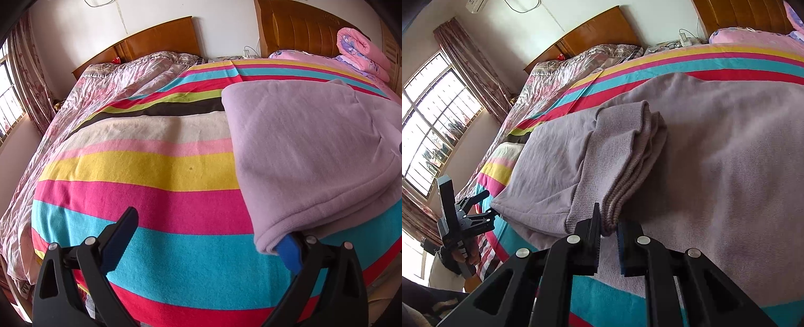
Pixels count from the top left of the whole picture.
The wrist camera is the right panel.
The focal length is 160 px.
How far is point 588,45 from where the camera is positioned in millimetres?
1311

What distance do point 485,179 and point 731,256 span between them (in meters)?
0.618

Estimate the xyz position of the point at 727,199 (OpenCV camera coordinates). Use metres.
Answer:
(0.093, 0.027, 0.093)

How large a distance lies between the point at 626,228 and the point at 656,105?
0.574 ft

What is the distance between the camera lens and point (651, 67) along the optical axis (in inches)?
12.21

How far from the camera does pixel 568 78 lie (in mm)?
1255

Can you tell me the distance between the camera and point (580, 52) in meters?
1.402

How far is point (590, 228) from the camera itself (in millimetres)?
88

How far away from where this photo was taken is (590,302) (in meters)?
0.104

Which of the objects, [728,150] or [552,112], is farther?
[552,112]

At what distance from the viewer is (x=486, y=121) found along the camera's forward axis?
5.927 ft

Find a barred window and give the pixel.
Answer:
[429, 131]

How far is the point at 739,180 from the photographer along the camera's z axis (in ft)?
0.309

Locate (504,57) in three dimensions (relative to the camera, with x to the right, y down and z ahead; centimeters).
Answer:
(-145.2, -155.9, 168.9)

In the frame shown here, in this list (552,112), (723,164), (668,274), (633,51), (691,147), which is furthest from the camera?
(633,51)

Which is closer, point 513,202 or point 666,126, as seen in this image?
point 666,126

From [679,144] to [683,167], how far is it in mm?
28

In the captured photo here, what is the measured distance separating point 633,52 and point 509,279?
1.446 meters
